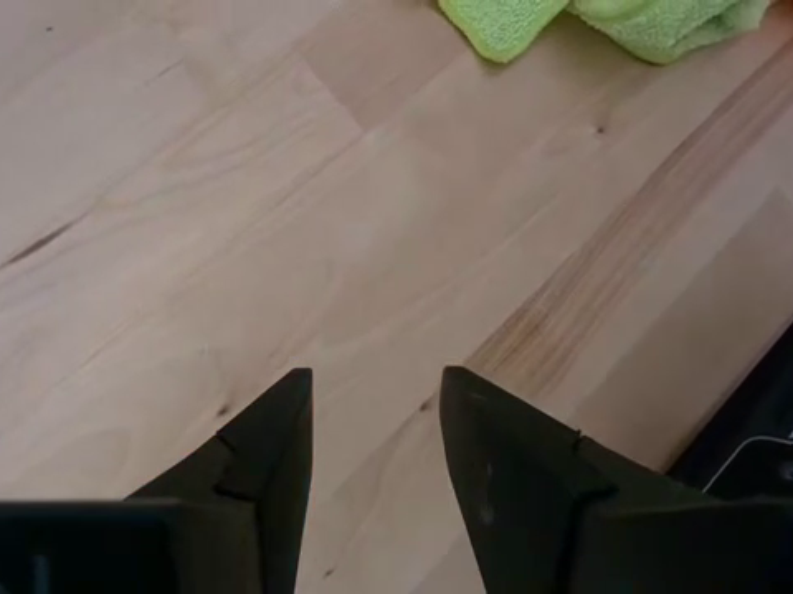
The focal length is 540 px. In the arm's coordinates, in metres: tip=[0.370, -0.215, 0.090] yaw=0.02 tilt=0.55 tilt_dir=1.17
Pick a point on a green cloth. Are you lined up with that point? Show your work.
Green cloth: at (663, 27)
Spot straight below the gripper: (288, 388)
Error right in the picture ≈ 0.146 m
Error up in the picture ≈ 0.144 m
Picture right, in the arm's axes = (cos(yaw), sin(yaw)) = (cos(0.02), sin(0.02)) = (1.000, 0.020)
Picture up, in the arm's axes = (-sin(yaw), cos(yaw)) = (-0.020, 1.000)
Move = error right × picture right + error up × picture up = 0.146 × (1.000, 0.020) + 0.144 × (-0.020, 1.000) = (0.143, 0.147) m
New position = tip + move = (0.370, -0.215) + (0.143, 0.147) = (0.513, -0.068) m
Length of the move = √(0.143² + 0.147²) = 0.205 m
Lined up (within 0.02 m)? 0.205 ≥ 0.02, so no
